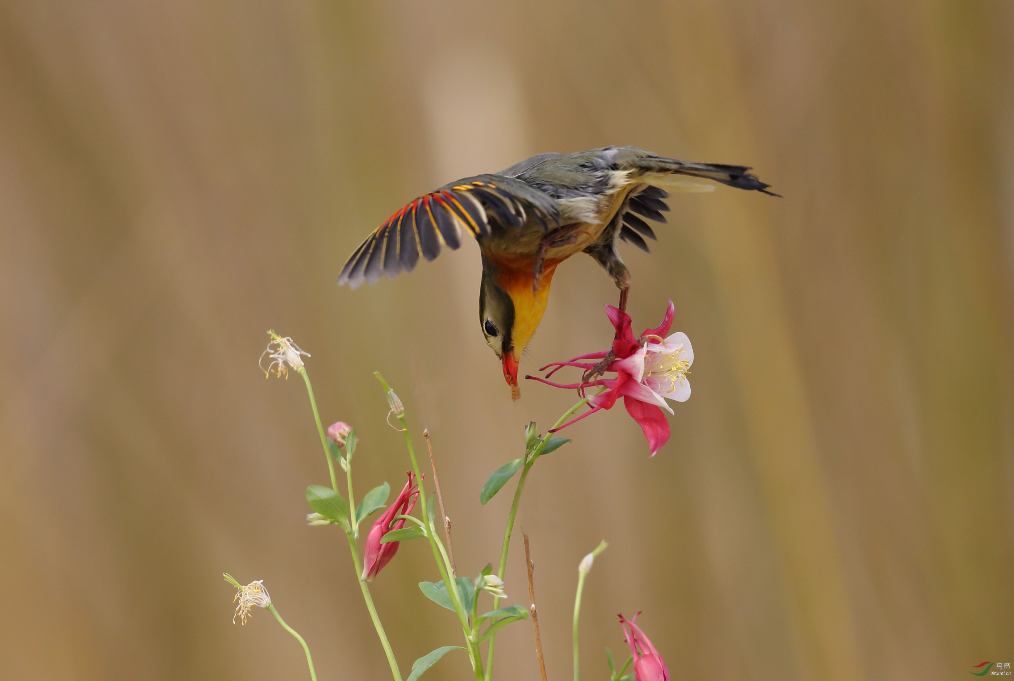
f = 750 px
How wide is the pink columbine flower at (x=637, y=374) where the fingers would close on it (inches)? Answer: 2.1in.
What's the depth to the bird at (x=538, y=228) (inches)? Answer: 10.0in.
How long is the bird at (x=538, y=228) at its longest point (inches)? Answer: 5.8in.
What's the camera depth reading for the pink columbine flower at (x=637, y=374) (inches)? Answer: 9.2in.
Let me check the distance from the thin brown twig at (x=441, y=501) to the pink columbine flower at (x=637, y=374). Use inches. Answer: 2.8in.
